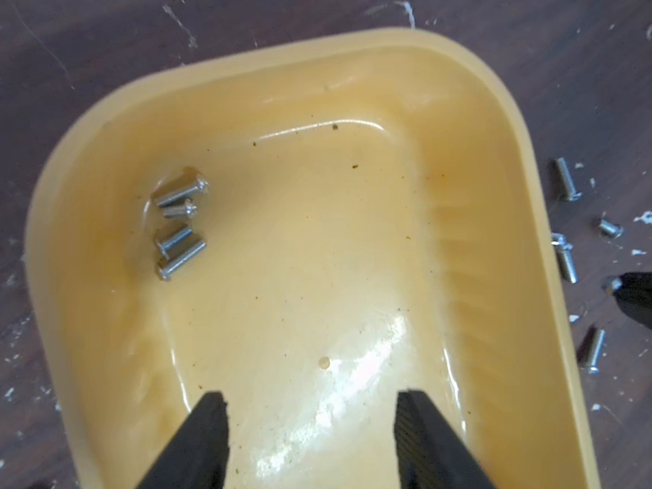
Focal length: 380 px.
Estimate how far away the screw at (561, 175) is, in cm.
20.3
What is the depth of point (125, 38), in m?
0.171
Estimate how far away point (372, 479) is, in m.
0.192
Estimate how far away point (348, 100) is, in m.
0.183
